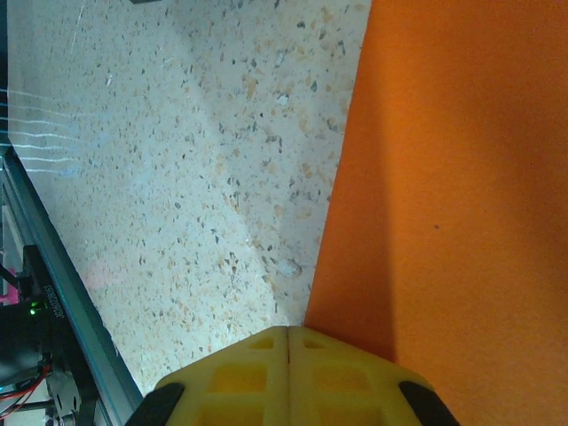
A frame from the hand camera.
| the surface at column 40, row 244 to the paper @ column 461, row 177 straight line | 39.0 cm. |
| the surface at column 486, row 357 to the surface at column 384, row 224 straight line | 3.0 cm. |
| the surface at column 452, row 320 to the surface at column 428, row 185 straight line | 2.6 cm. |
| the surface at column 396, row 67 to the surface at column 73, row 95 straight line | 23.9 cm. |
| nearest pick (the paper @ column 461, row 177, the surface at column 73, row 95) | The paper @ column 461, row 177. |
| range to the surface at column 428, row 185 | 6.7 cm. |
